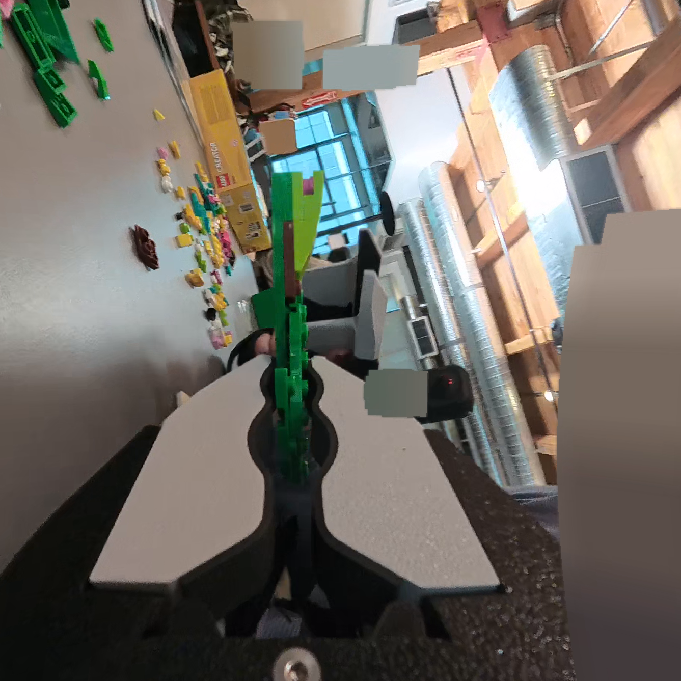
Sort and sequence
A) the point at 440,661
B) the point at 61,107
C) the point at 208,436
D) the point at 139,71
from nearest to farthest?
the point at 440,661
the point at 208,436
the point at 61,107
the point at 139,71

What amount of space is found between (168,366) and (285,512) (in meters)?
0.187

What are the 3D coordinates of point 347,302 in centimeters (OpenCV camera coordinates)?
(0.2, -2.5, 31.0)

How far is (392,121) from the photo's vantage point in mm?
5328

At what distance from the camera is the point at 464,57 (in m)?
4.029

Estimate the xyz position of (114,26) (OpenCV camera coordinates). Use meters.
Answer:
(-0.156, -0.209, 0.289)

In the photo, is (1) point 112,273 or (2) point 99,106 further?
(2) point 99,106

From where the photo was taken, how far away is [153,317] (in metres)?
0.188

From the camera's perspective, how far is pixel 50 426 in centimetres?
9.0

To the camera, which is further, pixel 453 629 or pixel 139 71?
pixel 139 71

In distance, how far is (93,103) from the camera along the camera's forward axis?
197mm

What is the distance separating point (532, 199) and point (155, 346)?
3.444 m

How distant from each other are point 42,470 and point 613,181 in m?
3.367

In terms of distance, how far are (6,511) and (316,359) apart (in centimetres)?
8.3

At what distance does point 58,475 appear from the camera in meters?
0.087

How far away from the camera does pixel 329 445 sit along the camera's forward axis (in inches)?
3.68

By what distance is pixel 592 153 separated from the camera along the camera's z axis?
9.447 feet

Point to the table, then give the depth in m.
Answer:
(4,324), 0.086 m
